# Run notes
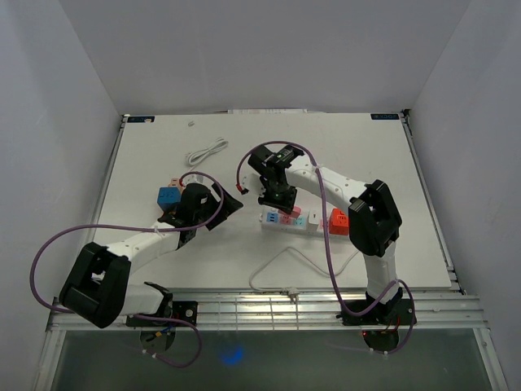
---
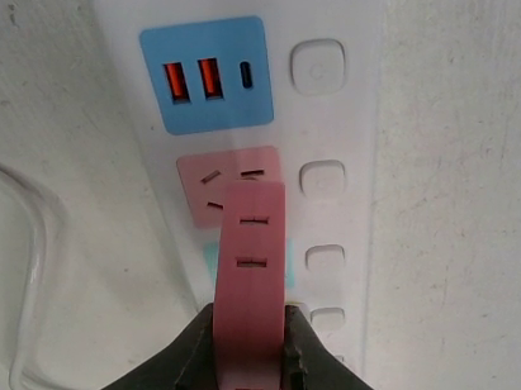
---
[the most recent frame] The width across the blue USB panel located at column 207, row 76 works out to 3.4 cm.
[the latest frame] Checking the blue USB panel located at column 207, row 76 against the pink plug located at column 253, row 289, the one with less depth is the pink plug.
